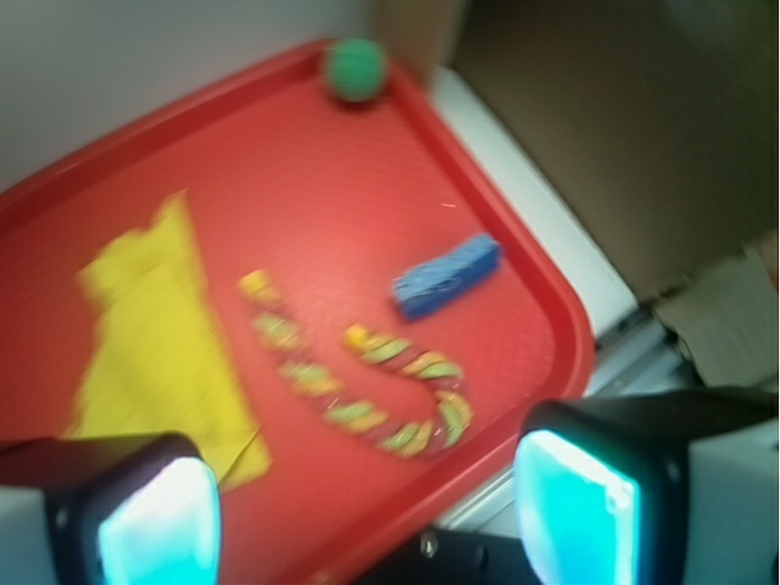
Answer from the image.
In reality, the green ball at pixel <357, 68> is 4.6 cm wide.
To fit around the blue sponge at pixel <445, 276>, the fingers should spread 2.8 cm.
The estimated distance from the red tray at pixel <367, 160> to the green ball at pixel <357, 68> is 6.4 cm.
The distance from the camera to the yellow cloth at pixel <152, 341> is 23.5 cm.
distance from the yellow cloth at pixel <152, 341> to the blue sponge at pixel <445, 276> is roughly 17.9 cm
